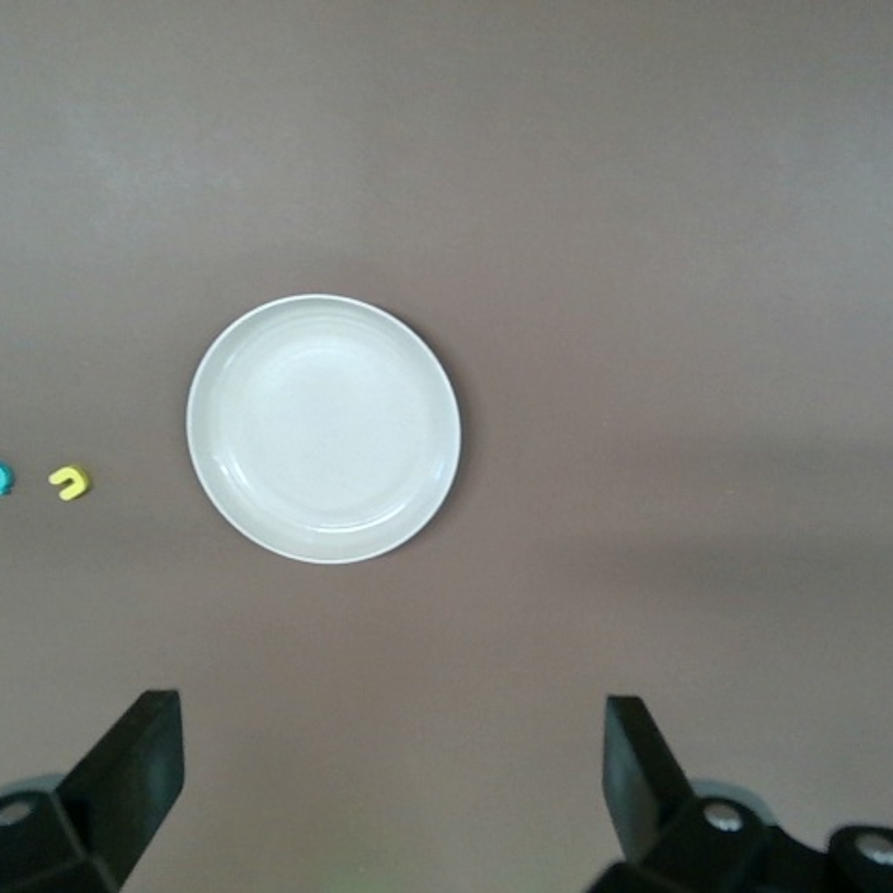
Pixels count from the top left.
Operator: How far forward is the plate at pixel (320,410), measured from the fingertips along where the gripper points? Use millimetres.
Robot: 383 millimetres.
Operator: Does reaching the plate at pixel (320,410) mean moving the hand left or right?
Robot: Left.
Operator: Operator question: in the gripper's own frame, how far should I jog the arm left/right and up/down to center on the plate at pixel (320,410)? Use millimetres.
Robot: Left: 80 millimetres, up: 45 millimetres.
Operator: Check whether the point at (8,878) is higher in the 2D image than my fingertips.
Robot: No.
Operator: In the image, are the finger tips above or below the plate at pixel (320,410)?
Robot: Below.
